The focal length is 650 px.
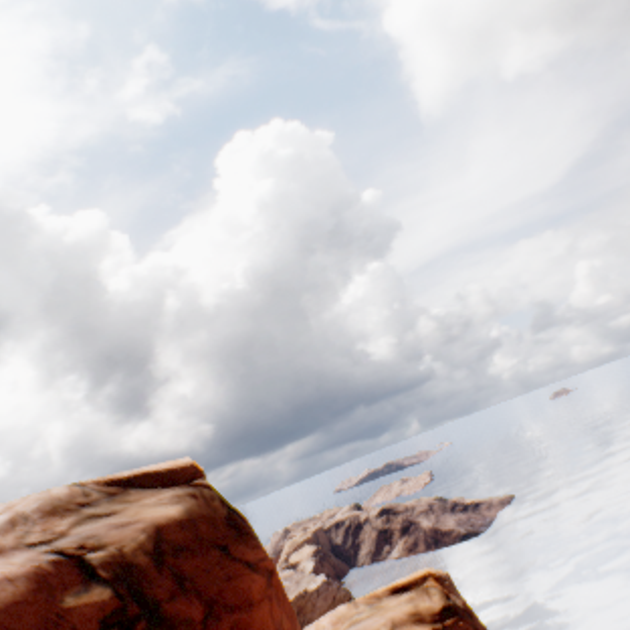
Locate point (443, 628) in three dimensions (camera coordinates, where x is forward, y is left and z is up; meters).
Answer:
(28.21, -5.59, -13.48)

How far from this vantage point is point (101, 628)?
1018cm

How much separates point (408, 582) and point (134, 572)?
23.5 metres

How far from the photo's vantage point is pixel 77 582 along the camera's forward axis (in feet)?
35.8

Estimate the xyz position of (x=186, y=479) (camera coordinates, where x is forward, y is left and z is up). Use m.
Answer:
(16.22, 3.08, -4.04)

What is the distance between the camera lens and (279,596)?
44.9 feet

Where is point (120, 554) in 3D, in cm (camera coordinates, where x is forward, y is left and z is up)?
(1216, 349, -435)

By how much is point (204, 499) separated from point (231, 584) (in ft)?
9.11

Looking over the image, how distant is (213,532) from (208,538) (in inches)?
11.7

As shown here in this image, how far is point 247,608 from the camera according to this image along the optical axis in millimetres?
12756

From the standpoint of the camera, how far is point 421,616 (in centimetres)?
2901

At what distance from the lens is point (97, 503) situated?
1436cm

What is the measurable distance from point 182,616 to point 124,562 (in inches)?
57.3

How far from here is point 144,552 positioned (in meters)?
12.6

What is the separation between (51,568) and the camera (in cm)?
1098

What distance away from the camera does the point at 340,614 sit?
101ft

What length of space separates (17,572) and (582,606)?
249 feet

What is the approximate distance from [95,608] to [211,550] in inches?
137
